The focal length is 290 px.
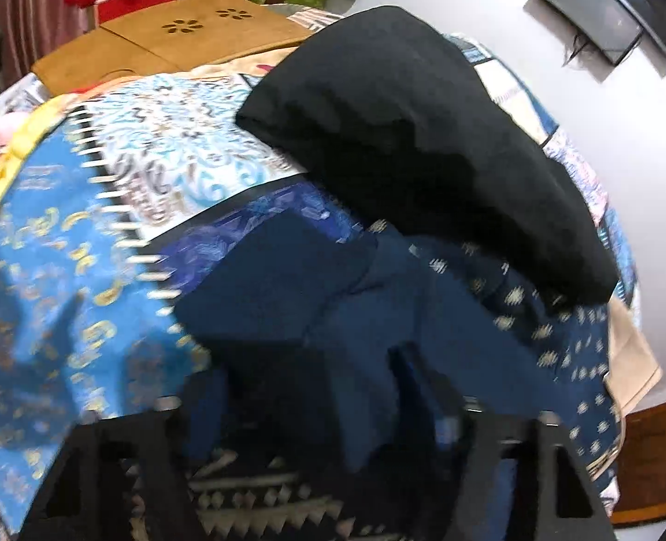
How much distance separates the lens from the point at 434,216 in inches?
5.78

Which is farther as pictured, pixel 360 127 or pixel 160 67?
pixel 160 67

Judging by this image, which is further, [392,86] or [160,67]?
[160,67]

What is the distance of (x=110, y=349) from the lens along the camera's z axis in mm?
84

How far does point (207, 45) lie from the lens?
0.309 meters

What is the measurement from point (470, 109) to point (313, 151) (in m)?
0.089

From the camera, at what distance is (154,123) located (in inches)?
4.22

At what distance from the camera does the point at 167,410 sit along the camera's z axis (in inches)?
2.31

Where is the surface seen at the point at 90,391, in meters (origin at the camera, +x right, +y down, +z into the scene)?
(-0.095, 0.048, 0.075)

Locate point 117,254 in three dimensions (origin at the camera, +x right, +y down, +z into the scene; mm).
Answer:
(-87, -7, 93)

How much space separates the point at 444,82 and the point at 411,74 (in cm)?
1.7

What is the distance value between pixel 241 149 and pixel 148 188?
53 millimetres

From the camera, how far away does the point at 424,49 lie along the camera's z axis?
0.129 metres

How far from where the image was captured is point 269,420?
3.29 inches

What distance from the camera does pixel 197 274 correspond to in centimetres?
11.0

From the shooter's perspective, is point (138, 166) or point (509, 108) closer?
point (138, 166)
